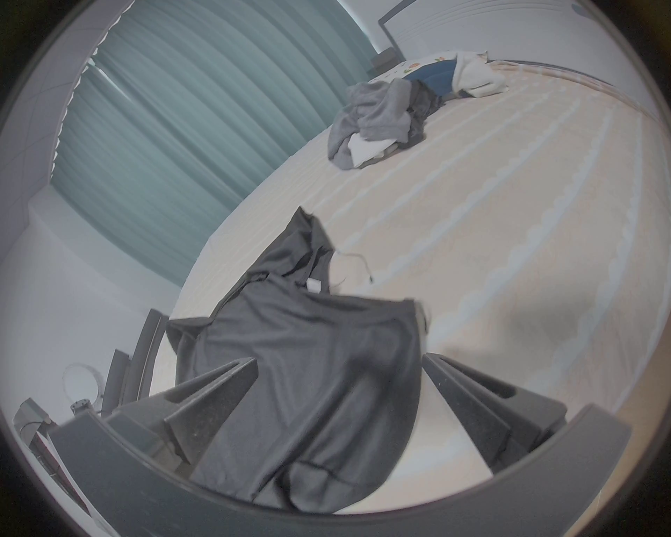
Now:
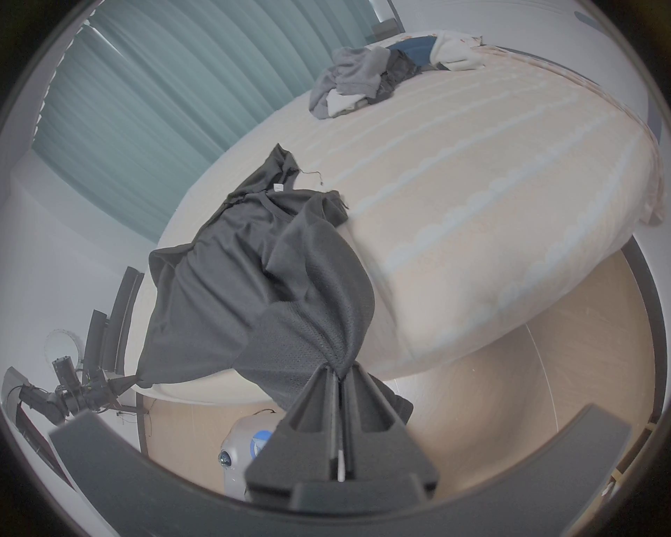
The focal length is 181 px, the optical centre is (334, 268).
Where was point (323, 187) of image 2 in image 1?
[374, 286]
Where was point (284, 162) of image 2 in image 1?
[311, 234]
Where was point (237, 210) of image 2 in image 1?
[259, 290]
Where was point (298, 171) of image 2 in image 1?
[332, 251]
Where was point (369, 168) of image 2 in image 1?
[437, 260]
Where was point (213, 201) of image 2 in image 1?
[231, 265]
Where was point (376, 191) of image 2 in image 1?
[457, 305]
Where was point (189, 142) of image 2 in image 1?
[206, 190]
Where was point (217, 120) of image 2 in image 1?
[233, 167]
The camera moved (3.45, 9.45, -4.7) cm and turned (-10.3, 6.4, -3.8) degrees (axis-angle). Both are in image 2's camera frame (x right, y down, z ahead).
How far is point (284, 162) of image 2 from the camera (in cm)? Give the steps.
Match in image 1: (311, 234)
Lens distortion: too large to triangulate
Depth by eye: about 30.6 cm
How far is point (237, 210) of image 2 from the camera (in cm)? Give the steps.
Match in image 1: (259, 290)
Lens distortion: too large to triangulate
Depth by eye: about 32.8 cm
